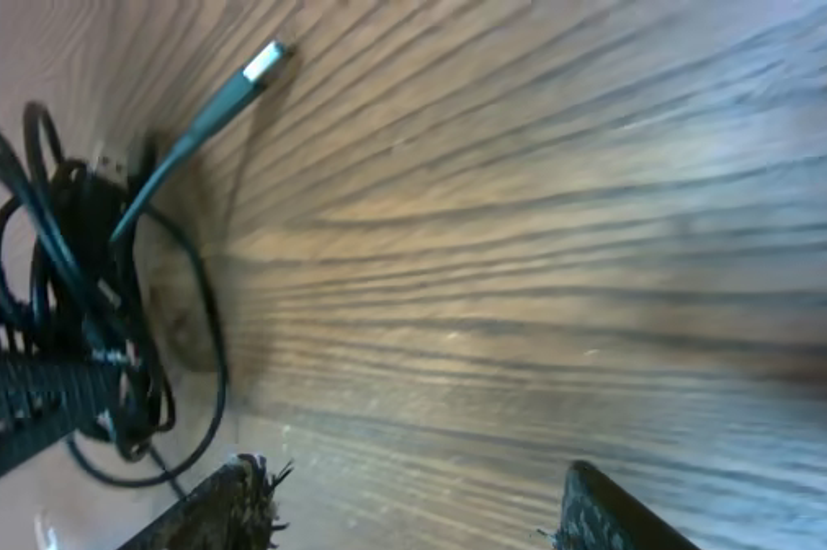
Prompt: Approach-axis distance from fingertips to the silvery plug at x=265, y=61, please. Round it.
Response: Still 12 cm.

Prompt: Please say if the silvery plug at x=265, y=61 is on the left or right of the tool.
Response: It's left for the silvery plug at x=265, y=61.

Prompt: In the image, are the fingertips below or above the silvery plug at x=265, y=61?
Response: The fingertips appear below the silvery plug at x=265, y=61 in the image.

